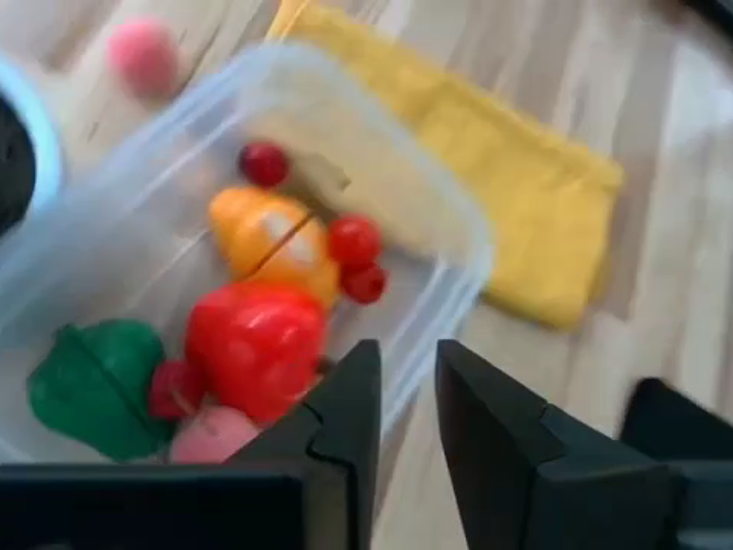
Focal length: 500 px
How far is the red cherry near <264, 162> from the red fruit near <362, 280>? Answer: ~7 cm
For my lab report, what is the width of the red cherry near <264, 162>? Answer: ~2 cm
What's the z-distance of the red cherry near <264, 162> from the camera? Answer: ~23 cm
